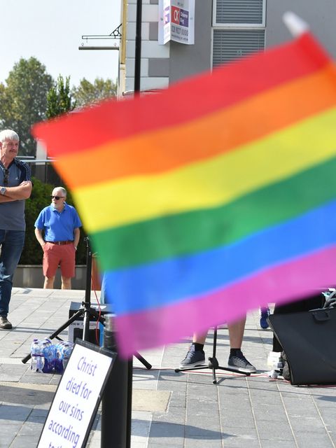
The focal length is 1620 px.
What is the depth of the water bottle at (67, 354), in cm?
1316.7
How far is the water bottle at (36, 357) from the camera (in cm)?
1319.3
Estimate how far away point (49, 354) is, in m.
13.174
